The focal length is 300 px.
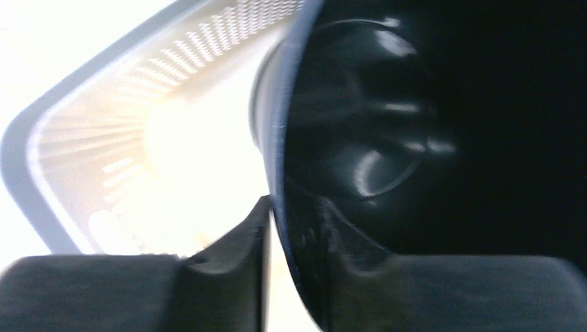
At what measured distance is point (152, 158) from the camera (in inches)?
13.60

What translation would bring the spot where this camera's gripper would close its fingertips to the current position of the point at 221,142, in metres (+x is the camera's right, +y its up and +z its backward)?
(-0.091, 0.049, -0.206)

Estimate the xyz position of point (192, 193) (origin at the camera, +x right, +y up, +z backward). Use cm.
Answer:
(-12.9, -2.8, -36.1)

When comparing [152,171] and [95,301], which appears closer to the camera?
[95,301]

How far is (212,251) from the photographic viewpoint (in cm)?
8.2

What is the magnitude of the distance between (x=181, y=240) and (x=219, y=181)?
0.09 metres

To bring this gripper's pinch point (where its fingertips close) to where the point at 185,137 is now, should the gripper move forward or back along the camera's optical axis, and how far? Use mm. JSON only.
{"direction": "forward", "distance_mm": 198}

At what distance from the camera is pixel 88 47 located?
1.028 feet

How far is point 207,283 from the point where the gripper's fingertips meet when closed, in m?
0.11

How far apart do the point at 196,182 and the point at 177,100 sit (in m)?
0.10

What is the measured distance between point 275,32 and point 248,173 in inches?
6.60

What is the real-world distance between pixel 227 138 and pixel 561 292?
1.138 ft

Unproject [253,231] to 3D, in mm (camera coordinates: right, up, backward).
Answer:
(-15, -20, -97)

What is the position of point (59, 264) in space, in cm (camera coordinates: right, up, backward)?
(-2.7, -1.1, -3.4)

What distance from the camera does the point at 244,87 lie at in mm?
347

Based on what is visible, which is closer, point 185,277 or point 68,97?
point 185,277

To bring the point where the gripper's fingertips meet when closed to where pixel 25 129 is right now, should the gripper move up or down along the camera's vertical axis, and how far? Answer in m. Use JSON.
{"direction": "up", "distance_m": 0.039}

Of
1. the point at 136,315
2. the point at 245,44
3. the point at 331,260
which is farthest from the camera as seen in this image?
the point at 245,44

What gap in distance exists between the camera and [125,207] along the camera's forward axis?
34.8 centimetres

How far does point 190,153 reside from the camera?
35.2 cm

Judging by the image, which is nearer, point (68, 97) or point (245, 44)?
point (68, 97)

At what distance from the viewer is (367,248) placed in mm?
83

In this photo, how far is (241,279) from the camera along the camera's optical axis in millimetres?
62

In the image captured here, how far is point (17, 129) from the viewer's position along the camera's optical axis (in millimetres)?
163

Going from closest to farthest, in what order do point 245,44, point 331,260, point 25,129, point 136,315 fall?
point 136,315 → point 331,260 → point 25,129 → point 245,44

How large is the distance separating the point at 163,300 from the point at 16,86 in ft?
1.33

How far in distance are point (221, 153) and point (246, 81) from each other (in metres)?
0.09
